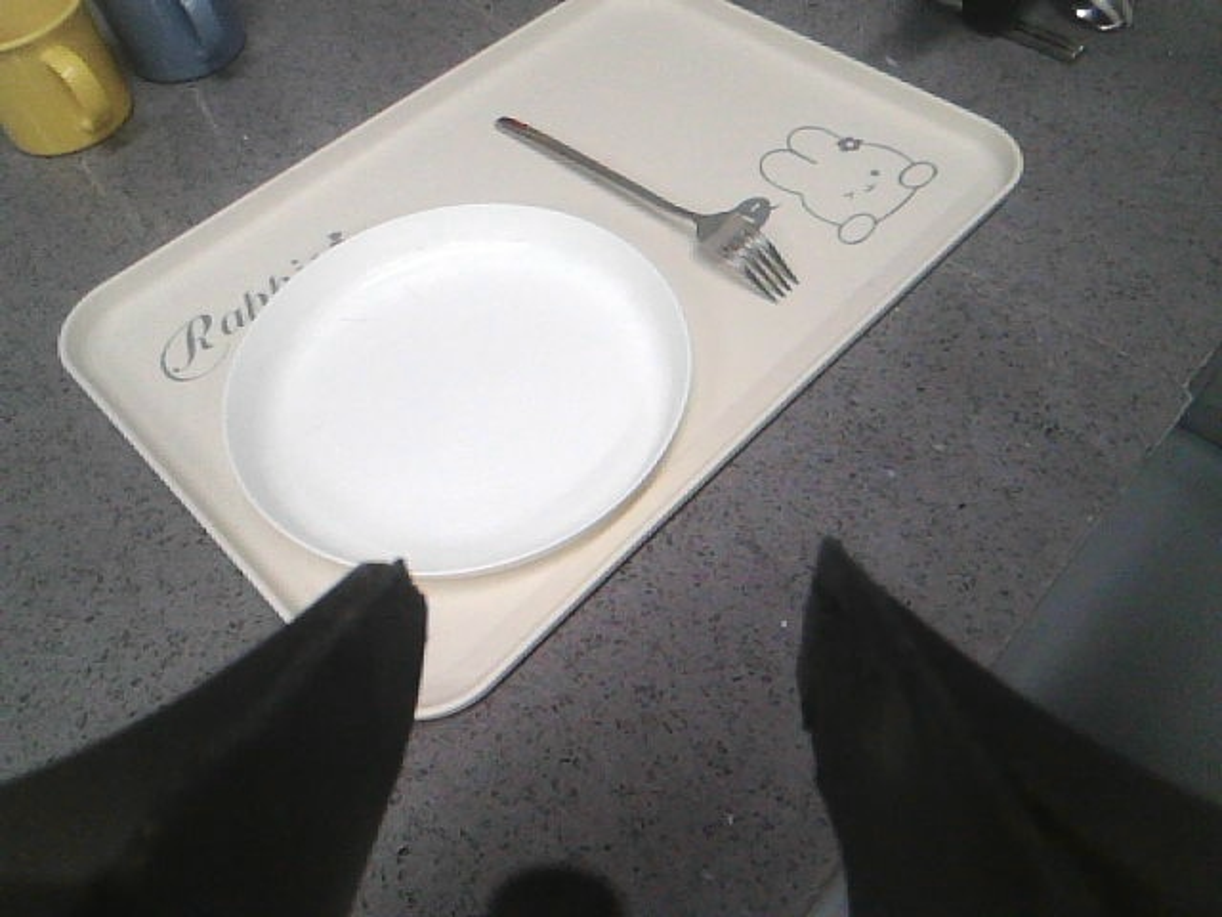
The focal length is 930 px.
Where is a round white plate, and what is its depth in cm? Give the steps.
Position in the image: (464, 383)
Endpoints: (226, 389), (686, 389)
Apparent size = 686 - 226 = 460 px
Physical size ≈ 18.2 cm
Distance from the camera = focal length · physical size / apparent size = 930 · 18.2 / 460 = 36.8 cm
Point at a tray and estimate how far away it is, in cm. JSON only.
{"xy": [881, 172], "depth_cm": 44.5}
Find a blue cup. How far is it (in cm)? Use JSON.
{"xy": [176, 39], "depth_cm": 50.8}
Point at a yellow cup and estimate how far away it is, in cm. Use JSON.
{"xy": [65, 96], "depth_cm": 47.1}
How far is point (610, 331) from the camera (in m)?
0.394
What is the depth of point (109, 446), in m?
0.386
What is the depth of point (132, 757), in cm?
7.3
